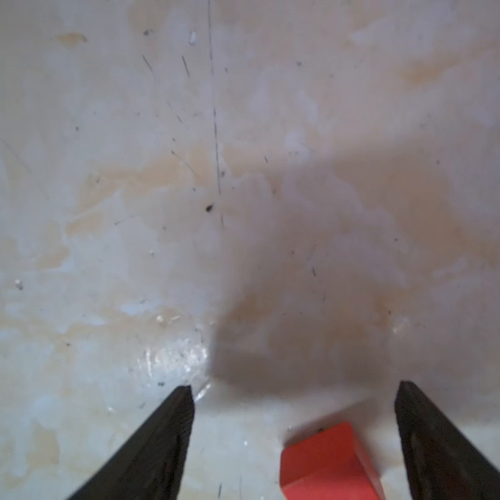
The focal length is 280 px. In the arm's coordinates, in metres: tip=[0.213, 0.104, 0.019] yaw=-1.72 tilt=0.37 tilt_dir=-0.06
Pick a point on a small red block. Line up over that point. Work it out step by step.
Small red block: pixel (329, 463)
Spot straight below the gripper: (292, 381)
Error right in the image ≈ 0.014 m
Error up in the image ≈ -0.023 m
Image right, in the arm's axes = (cos(yaw), sin(yaw)) = (cos(-1.72), sin(-1.72)) = (-0.149, -0.989)
Image up, in the arm's axes = (-sin(yaw), cos(yaw)) = (0.989, -0.149)
Move = error right × image right + error up × image up = 0.014 × (-0.149, -0.989) + (-0.023) × (0.989, -0.149) = (-0.025, -0.010) m
Goal = tip + move = (0.213, 0.104) + (-0.025, -0.010) = (0.188, 0.094) m
Length of the move = √((-0.025)² + (-0.010)²) = 0.027 m
Lined up to begin with (within 0.02 m)? 0.027 ≥ 0.02, so no
